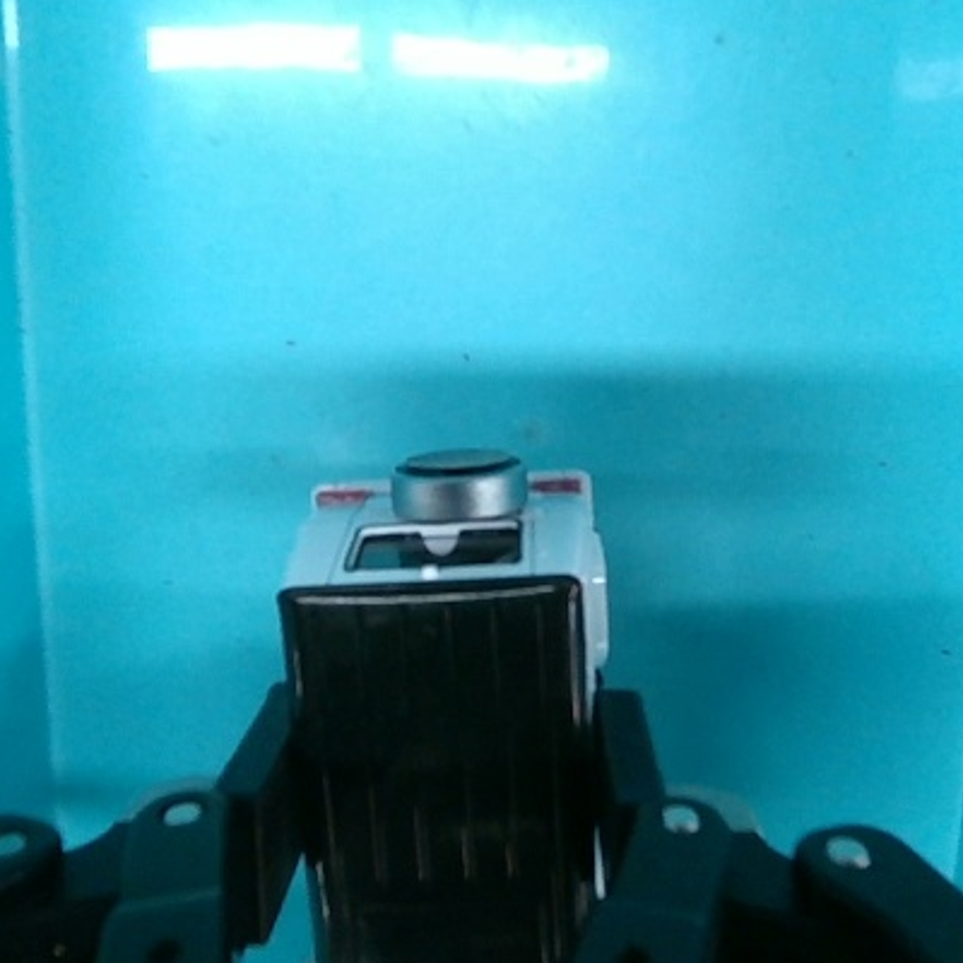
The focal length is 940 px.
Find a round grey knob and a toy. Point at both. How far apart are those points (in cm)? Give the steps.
Round grey knob: at (458, 482), depth ≈ 15.0 cm
Toy: at (439, 713), depth ≈ 13.9 cm
Gap in the image plane ≈ 3.4 cm
Depth gap = 15.0 - 13.9 = 1.1 cm
Distance = √(gap in the image plane² + depth gap²) = √(3.4² + 1.1²) = 3.6 cm
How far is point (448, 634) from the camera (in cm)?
13.7
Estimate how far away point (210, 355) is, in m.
0.201
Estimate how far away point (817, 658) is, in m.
0.218
